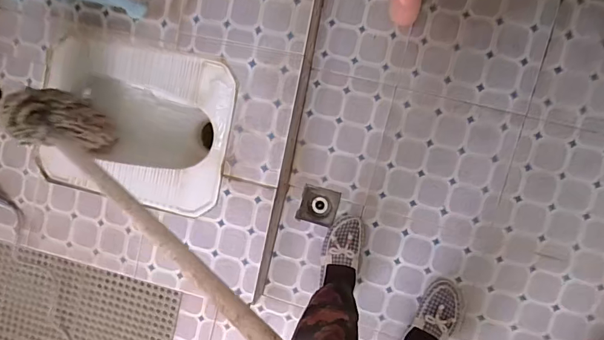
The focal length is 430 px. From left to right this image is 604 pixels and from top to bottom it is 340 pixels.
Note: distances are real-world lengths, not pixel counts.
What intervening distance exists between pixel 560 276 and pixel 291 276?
2.106 feet

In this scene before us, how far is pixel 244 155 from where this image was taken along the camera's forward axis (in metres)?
1.01

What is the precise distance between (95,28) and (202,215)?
1.740 ft

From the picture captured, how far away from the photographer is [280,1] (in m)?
0.98

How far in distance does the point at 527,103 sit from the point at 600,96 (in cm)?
15.4

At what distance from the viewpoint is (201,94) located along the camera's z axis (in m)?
1.03

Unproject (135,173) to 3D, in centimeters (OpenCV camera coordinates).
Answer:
(-39.9, 0.9, 103.8)

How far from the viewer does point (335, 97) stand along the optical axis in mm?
1077

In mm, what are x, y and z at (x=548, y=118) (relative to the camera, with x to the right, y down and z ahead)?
(576, -120, 1014)

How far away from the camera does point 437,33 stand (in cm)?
103.0

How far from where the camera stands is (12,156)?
1104mm

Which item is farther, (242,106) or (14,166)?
(14,166)

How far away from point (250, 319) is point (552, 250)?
82.1 cm

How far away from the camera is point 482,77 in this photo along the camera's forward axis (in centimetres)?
102.4

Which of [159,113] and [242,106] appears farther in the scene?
[159,113]

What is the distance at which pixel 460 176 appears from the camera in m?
1.05

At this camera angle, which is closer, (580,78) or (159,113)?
(580,78)

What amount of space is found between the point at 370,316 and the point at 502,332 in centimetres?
31.4

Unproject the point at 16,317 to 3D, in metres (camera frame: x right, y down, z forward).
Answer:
(-0.821, 0.423, 1.246)

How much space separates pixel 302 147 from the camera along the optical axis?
109.5cm

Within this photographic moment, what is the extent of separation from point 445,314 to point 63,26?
1154 mm
